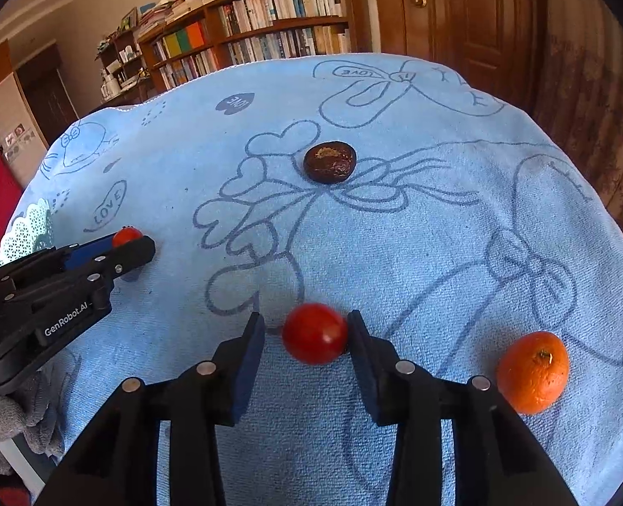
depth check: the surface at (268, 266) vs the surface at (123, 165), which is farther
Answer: the surface at (123, 165)
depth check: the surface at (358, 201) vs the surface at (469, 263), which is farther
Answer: the surface at (358, 201)
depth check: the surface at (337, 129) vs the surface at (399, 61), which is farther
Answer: the surface at (399, 61)
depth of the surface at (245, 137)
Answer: 250 mm
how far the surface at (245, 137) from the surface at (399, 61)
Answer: 317 mm
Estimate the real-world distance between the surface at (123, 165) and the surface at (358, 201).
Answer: 331 mm
